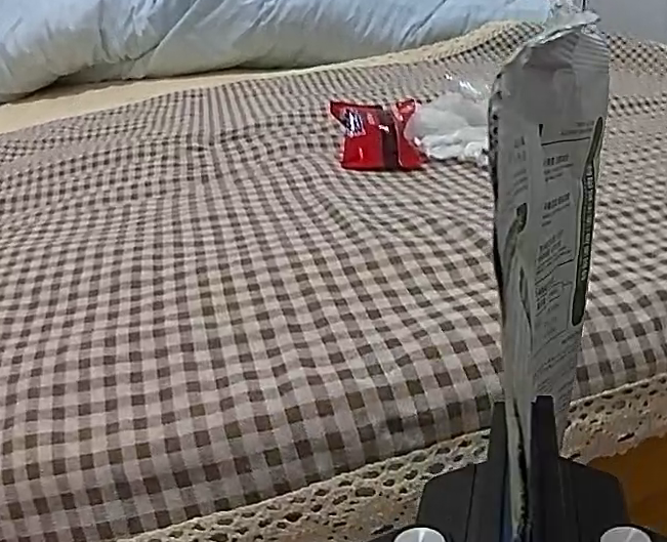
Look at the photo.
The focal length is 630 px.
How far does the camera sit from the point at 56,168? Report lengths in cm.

62.2 cm.

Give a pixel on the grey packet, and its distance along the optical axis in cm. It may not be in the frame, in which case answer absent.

548,221, 9.6 cm

